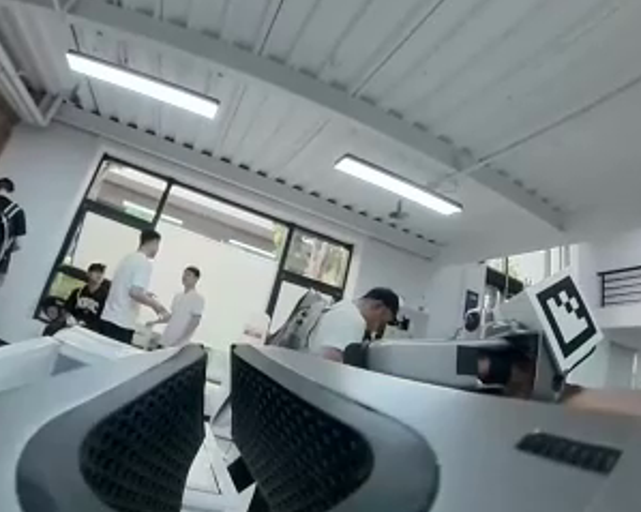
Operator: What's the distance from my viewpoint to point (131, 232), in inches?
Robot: Around 137.5 inches.
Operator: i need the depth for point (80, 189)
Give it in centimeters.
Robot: Around 304.0 centimeters.
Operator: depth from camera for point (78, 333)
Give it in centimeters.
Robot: Around 86.4 centimeters.
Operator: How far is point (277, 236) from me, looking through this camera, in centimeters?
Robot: Around 431.7 centimeters.
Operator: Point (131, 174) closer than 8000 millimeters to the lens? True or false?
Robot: True.
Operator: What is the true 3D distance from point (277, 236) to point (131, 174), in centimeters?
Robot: Around 209.4 centimeters.
